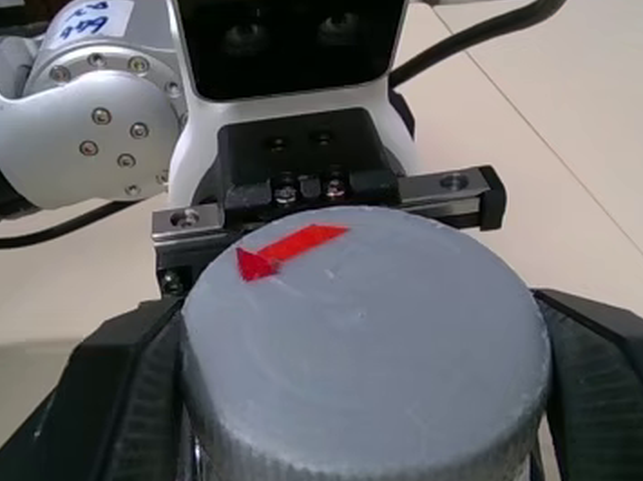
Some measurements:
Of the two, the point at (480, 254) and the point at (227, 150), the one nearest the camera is the point at (480, 254).
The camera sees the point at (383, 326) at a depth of 90 mm.
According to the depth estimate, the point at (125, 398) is 70 mm from the camera.
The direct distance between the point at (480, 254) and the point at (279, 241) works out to 28 mm.
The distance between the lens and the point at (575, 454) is 85 mm.
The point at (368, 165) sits 156 mm from the camera.
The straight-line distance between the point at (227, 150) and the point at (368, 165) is 31 mm.
